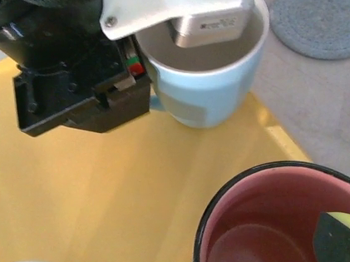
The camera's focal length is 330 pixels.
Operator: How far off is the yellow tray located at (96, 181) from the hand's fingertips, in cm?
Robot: 18.9 cm.
